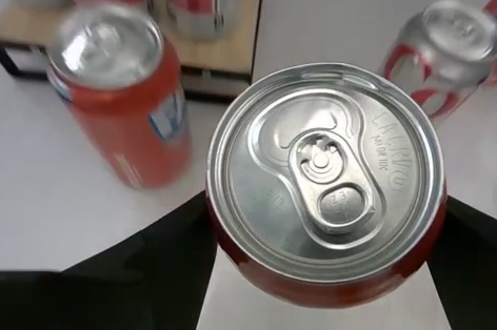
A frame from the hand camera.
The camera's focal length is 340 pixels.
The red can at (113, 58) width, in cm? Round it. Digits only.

6

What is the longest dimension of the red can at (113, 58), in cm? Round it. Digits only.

12

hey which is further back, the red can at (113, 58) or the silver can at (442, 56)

silver can

